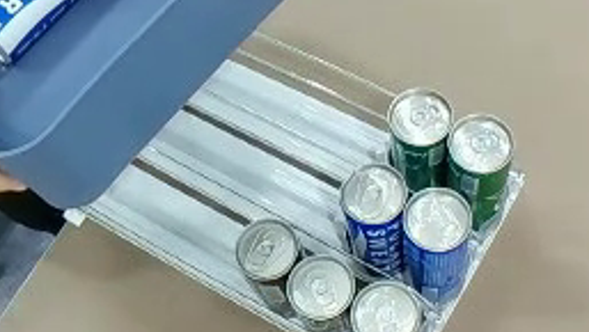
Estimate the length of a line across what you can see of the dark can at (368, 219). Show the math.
Actual size ≈ 4.3 cm
Edge pixels: (345, 218), (402, 221)
Size in pixels = √((402 - 345)² + (221 - 218)²) = 57 px
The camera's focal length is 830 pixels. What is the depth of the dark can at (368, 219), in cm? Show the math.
Distance from the camera = focal length × actual size / size in pixels = 830 × 4.3 / 57 = 62.6 cm
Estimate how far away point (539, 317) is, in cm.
70.1
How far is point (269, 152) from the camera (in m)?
0.807
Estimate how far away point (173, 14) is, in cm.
52.3
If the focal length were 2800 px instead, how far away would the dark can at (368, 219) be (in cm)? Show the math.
Distance from the camera = focal length × actual size / size in pixels = 2800 × 4.3 / 57 = 211.2 cm
